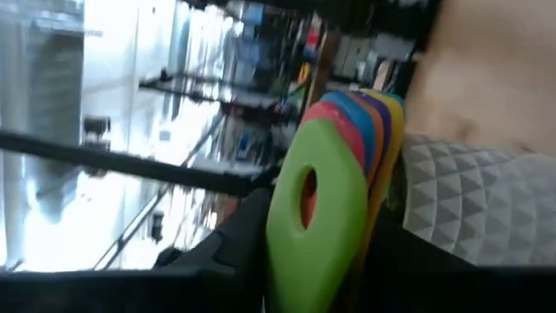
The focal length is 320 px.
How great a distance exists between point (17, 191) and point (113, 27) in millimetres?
1799

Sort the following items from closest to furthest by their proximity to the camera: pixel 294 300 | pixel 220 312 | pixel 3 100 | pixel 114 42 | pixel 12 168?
pixel 220 312 < pixel 294 300 < pixel 3 100 < pixel 12 168 < pixel 114 42

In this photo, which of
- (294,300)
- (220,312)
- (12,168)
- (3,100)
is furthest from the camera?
(12,168)

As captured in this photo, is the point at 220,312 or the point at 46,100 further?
the point at 46,100

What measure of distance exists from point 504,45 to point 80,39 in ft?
9.580

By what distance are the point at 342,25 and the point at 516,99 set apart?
28.1 cm

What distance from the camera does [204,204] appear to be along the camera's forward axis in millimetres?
3865

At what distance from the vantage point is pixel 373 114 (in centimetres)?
6.6

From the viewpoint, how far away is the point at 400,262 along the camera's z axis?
0.204 feet

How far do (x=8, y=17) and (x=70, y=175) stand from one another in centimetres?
127.9

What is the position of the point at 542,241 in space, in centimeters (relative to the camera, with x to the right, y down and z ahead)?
(18.4, 5.9, 21.9)

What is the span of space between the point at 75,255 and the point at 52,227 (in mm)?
445

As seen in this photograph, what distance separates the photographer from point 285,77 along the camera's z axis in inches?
102.35

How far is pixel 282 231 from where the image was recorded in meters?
0.070

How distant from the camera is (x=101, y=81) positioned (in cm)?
304.9

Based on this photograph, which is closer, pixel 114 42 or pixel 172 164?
pixel 172 164

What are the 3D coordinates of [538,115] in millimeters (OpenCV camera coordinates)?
(232, -37, 280)

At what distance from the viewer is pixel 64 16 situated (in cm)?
225.1

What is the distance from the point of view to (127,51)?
11.104 ft

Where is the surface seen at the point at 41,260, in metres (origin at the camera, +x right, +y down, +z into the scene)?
(-1.909, 0.843, 2.477)

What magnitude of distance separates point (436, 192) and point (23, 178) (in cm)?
276.6

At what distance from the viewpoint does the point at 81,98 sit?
258.3 centimetres
